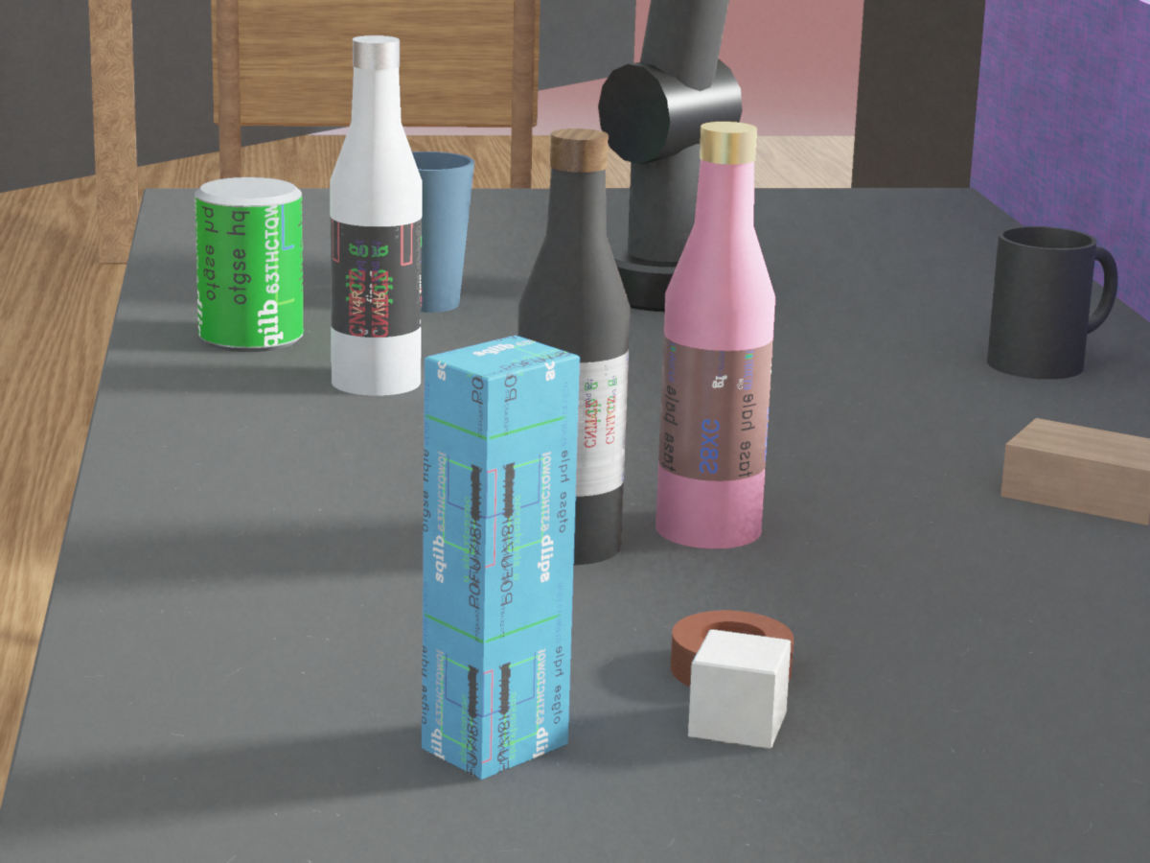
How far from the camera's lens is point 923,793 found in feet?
3.256

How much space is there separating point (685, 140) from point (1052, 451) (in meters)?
0.463

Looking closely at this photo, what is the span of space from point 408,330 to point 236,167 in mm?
1503

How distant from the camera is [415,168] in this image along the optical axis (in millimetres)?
1481

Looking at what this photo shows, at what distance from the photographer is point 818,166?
575.7 centimetres

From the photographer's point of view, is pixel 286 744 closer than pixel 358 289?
Yes

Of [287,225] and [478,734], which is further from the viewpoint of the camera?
[287,225]

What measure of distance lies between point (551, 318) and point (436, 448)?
9.33 inches

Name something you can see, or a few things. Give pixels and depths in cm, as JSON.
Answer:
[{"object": "cube", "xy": [739, 688], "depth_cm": 102.2}, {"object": "bottle", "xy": [717, 359], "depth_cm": 122.5}]

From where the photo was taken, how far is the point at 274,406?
4.844 ft

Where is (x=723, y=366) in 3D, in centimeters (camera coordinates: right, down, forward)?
(8.0, -3.5, 122.6)

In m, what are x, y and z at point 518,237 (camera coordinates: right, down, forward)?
(-0.048, -0.165, 1.926)

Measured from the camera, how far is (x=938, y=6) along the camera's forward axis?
268.7cm

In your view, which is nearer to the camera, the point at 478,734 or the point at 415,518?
the point at 478,734

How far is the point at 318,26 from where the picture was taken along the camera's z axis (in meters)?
2.903

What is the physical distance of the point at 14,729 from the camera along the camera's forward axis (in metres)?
2.643

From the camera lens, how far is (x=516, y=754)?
3.291 feet

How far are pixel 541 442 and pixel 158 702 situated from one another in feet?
0.775
